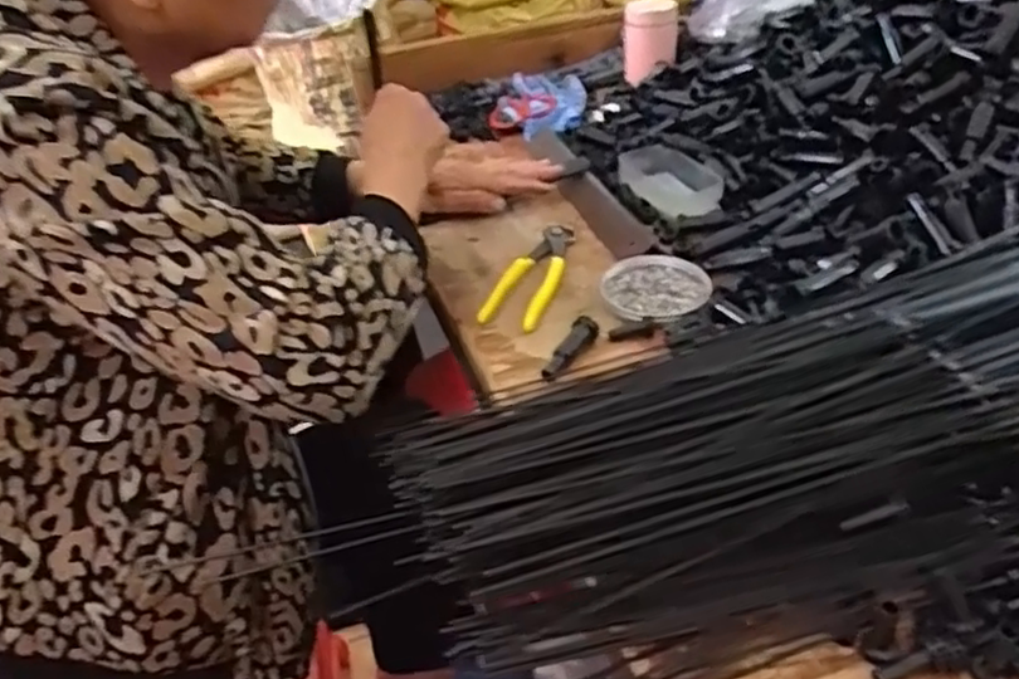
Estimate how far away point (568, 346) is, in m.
0.68
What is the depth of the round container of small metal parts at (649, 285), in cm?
75.2
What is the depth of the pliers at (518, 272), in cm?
79.8
